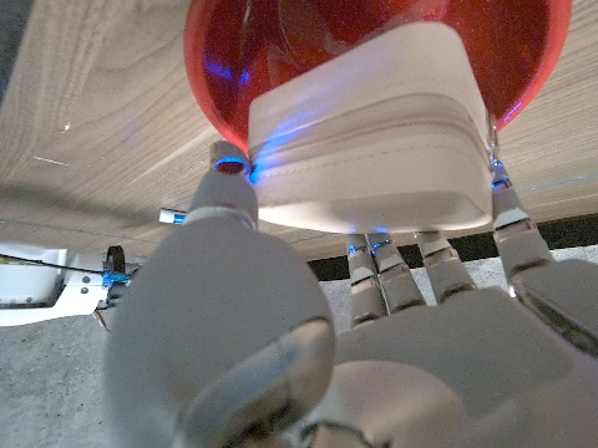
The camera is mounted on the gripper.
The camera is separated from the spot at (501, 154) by 27.6 cm.
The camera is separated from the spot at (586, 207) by 41.7 cm.
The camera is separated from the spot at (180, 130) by 26.3 cm.
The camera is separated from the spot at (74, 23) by 17.4 cm.
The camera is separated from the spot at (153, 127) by 26.2 cm.
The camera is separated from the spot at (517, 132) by 23.7 cm.
